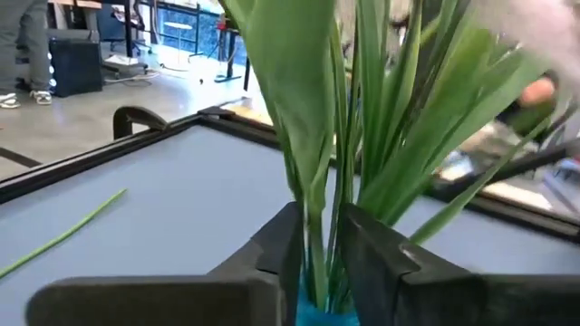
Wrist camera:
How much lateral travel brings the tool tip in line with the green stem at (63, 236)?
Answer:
Left by 23.7 centimeters
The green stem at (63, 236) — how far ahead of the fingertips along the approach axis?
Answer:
14.8 centimeters
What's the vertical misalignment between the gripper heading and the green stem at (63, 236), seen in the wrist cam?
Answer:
Down by 10.8 centimeters
